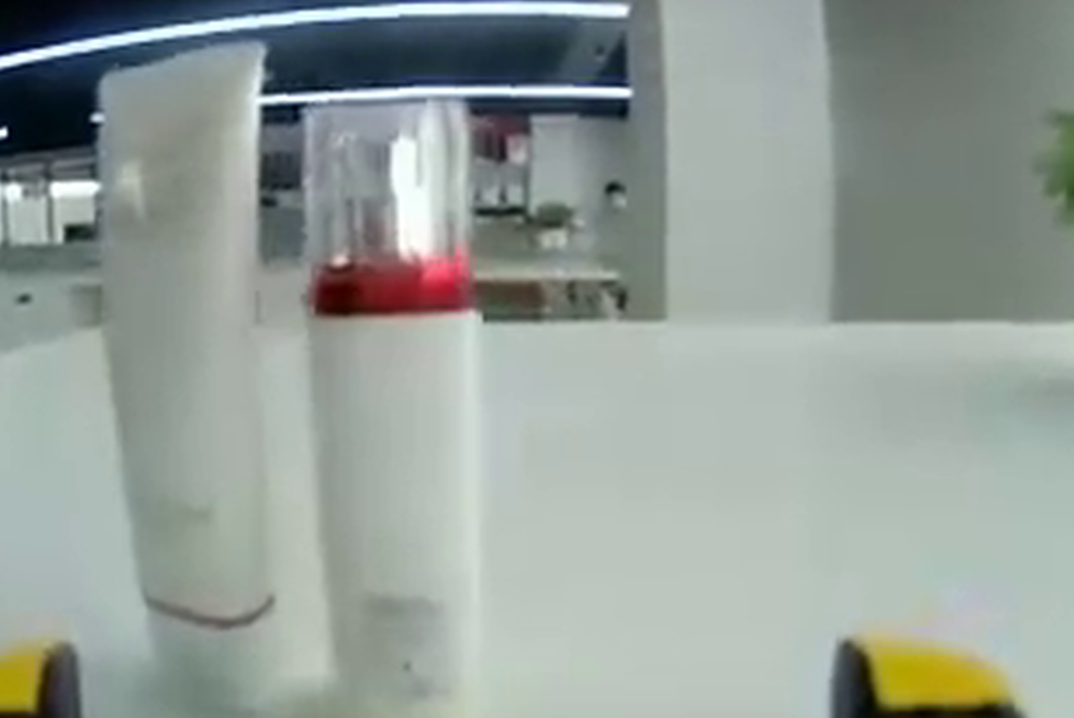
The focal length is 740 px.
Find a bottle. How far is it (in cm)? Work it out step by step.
Location: (393, 471)
Edges: (316, 424), (481, 419)
Size in pixels = √((481 - 316)² + (424 - 419)²) = 165 px
Actual size ≈ 3.8 cm
Depth = focal length × actual size / size in pixels = 740 × 3.8 / 165 = 17.0 cm
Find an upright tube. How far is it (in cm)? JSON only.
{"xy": [187, 366], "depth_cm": 17.4}
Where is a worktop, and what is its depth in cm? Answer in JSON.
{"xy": [736, 558], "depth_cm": 28.7}
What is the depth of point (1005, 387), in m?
0.56
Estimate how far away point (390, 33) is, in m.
4.62
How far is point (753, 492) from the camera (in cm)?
36.4
